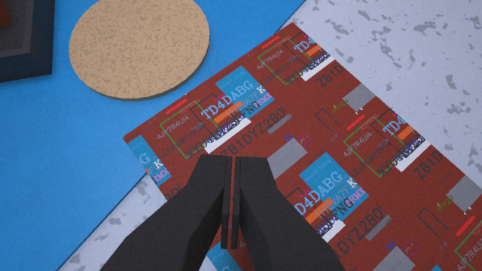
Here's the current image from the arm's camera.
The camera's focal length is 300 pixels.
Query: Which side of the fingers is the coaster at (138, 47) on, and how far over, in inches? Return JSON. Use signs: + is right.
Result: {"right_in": -2.6}
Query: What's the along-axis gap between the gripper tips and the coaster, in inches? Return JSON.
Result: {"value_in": 4.5}
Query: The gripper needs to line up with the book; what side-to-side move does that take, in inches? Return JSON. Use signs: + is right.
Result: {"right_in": 1.8}
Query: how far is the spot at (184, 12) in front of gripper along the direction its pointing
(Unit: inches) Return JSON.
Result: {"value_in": 5.4}
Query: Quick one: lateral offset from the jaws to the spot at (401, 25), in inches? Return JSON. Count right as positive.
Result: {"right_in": 4.6}
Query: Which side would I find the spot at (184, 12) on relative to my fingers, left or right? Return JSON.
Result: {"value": "left"}
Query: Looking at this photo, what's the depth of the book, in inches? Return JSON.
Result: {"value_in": 6.2}
